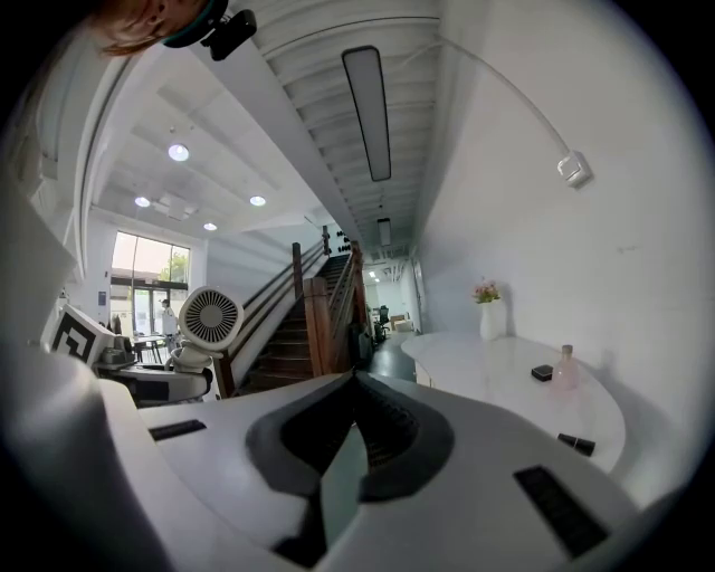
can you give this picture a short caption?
a fisheye view of a bright white interior with a dark wooden staircase and a curved white tabletop.

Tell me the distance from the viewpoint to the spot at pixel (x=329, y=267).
Around 4.78 meters

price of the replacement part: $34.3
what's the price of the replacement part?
the replacement part costs $34.3.

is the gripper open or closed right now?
can't tell for sure

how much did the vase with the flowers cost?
can't tell from a photo

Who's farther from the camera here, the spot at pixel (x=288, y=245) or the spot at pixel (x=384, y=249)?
The spot at pixel (x=384, y=249)

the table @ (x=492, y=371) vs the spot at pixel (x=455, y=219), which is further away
The spot at pixel (x=455, y=219)

